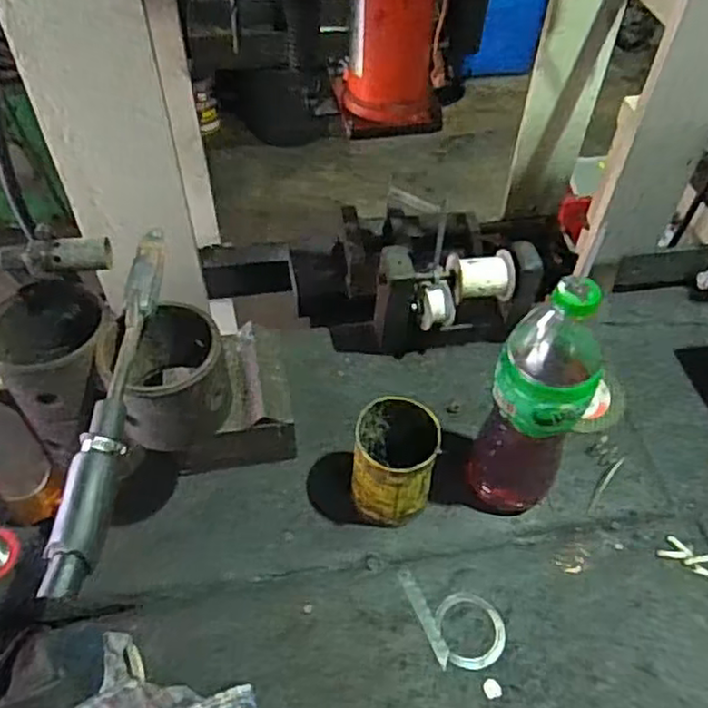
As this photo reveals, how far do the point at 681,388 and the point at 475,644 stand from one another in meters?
0.386

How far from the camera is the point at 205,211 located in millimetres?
1133

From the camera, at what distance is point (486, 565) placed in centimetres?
63.2

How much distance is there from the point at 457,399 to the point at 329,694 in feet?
1.069

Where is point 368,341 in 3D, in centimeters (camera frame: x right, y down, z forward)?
(1.6, -1.4, 76.8)

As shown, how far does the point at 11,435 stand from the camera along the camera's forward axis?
0.560m

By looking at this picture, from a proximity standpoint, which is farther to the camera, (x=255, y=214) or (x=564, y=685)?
(x=255, y=214)

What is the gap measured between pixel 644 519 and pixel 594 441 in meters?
0.092

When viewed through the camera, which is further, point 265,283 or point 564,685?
point 265,283

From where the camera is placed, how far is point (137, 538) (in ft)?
2.070

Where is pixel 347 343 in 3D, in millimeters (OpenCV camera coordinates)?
(-8, -12, 771)

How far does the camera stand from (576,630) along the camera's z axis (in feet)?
1.955

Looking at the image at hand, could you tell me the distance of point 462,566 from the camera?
2.062ft

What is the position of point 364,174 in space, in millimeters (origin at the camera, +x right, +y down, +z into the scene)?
(38, -647, 2416)

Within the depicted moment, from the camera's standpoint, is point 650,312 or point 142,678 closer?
point 142,678

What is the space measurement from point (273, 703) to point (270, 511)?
16.8 centimetres

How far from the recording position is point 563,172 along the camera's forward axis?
1.225 m

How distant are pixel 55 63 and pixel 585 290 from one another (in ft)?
1.720

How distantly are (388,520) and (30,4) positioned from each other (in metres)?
0.563

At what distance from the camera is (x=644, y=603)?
0.616 metres

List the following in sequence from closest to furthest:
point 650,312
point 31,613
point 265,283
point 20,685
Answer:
point 20,685 < point 31,613 < point 650,312 < point 265,283

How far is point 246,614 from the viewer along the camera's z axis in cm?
59.9

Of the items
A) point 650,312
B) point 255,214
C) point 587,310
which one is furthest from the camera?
point 255,214
